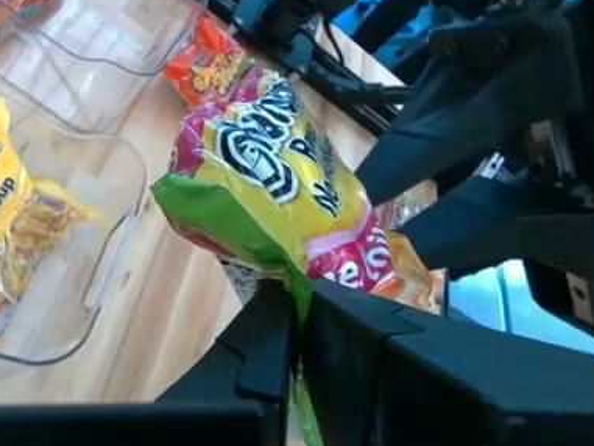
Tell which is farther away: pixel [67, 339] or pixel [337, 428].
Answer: My answer is pixel [67, 339].
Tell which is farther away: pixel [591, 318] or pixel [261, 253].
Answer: My answer is pixel [591, 318].
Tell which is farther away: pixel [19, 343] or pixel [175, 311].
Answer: My answer is pixel [175, 311].
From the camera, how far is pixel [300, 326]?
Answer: 9.2 cm from the camera.
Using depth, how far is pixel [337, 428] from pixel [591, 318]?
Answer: Roughly 18.2 cm.
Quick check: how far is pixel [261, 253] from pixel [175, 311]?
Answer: Looks like 36.2 cm.
